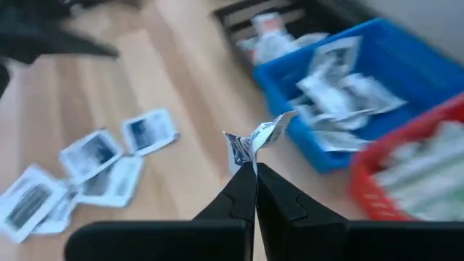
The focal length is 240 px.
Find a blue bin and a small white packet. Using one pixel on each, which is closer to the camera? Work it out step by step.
Blue bin: at (416, 72), depth ≈ 22.8 cm
Small white packet: at (148, 130), depth ≈ 25.3 cm
Compare the depths: 22.8 < 25.3
Answer: blue bin
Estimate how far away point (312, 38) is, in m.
0.303
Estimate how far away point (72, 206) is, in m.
0.213
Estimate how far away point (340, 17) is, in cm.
29.1
